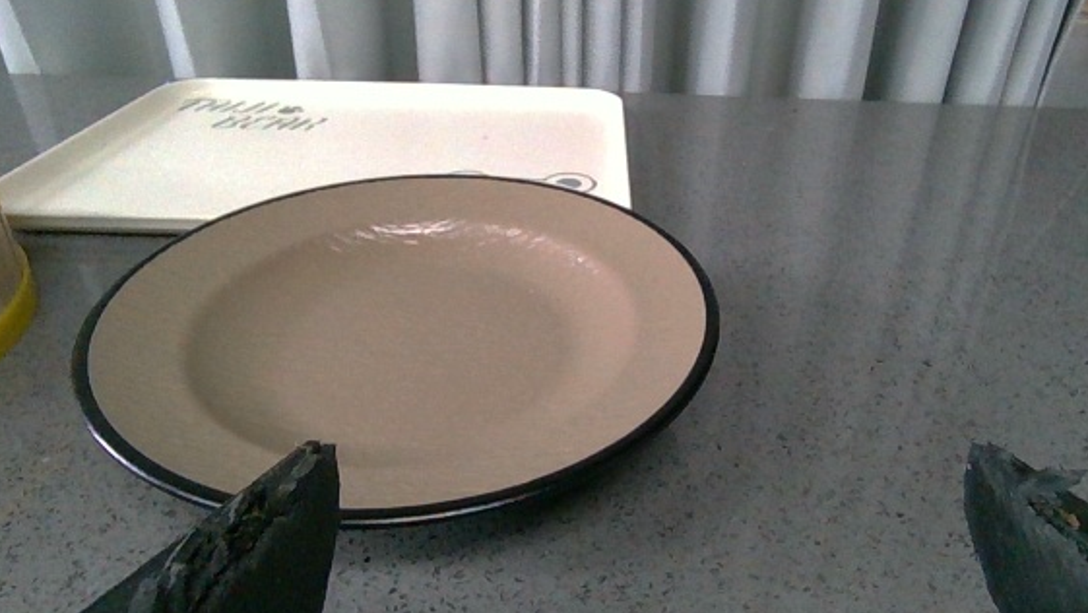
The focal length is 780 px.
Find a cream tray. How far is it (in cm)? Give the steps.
Location: (301, 148)
Edges: (20, 166), (624, 130)
Size in pixels = sqrt((624 - 20)**2 + (166 - 130)**2) = 605 px
Actual size ~ 40.4 cm
Distance = focal length * actual size / size in pixels = 780 * 40.4 / 605 = 52.1 cm
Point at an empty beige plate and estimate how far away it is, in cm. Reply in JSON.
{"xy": [417, 334], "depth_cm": 32.5}
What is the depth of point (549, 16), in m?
0.675
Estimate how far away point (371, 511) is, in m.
0.200
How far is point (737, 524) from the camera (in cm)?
26.0
